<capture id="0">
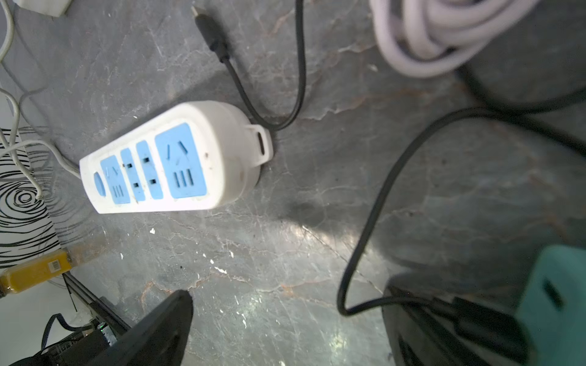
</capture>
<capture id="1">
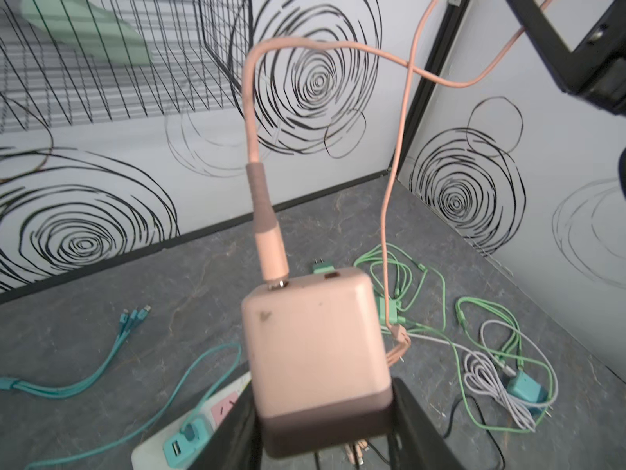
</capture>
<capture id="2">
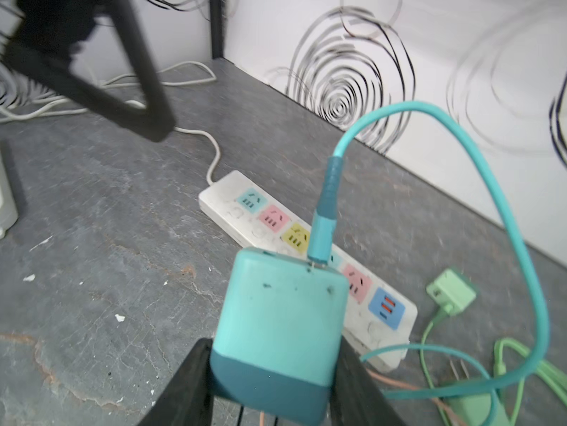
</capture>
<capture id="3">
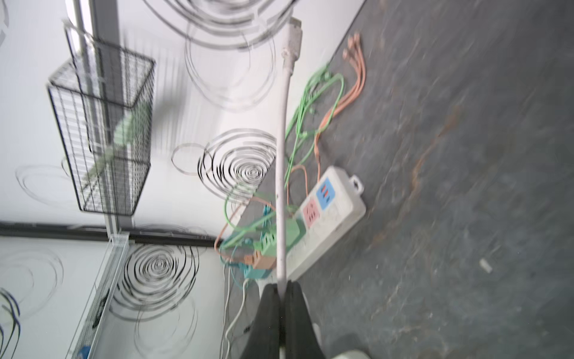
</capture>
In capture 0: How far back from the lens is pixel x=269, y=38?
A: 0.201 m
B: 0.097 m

B

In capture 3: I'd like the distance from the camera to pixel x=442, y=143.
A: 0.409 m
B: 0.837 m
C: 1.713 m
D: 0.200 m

D

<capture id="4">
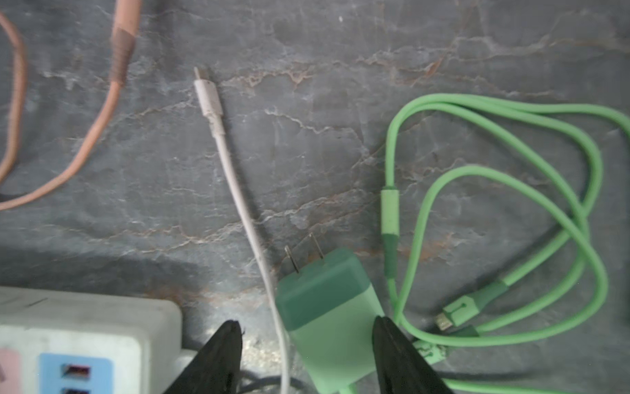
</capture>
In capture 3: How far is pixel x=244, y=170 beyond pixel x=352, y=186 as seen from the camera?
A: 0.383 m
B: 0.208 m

A

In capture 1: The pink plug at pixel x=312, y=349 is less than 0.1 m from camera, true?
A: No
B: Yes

B

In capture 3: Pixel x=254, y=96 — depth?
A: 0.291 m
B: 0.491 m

B

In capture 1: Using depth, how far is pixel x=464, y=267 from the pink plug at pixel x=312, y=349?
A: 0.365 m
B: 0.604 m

B

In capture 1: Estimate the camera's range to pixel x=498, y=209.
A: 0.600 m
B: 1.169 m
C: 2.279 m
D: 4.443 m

A

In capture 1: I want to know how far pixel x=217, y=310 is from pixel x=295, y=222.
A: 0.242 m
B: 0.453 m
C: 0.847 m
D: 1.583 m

A

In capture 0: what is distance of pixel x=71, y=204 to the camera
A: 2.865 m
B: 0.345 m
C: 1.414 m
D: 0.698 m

B

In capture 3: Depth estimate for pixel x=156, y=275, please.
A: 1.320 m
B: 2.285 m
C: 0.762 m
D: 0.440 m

C

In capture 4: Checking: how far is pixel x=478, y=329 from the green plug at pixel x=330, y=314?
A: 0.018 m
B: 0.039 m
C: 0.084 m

C

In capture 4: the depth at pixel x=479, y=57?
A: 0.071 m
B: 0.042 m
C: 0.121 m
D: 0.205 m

C

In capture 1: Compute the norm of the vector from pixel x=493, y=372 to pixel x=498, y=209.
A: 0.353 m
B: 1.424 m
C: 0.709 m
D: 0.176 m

A

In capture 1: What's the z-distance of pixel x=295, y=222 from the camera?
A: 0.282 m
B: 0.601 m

B

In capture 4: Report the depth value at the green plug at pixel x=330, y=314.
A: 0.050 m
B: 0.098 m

B

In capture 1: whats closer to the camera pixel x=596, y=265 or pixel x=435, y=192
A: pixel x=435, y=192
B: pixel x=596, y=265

B

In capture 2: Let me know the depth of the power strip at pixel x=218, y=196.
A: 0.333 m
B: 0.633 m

A

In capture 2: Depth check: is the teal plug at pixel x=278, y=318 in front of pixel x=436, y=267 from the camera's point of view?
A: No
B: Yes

B

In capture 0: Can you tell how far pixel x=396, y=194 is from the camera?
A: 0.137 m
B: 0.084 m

B

